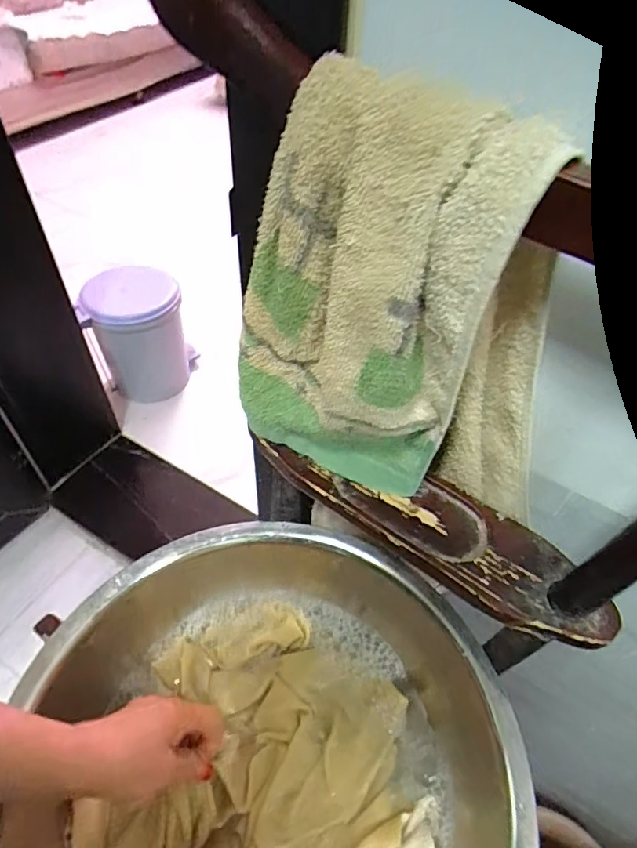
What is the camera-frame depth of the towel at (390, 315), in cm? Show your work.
Edge pixels: (449, 88), (372, 491)
Real span parallel to the image plane ≈ 24.2 cm
Apparent span = √((449 − 372)² + (491 − 88)²) = 410 px
Focal length ≈ 520 px
Depth = focal length × real span ÷ apparent span = 520 × 24.2 ÷ 410 = 30.7 cm
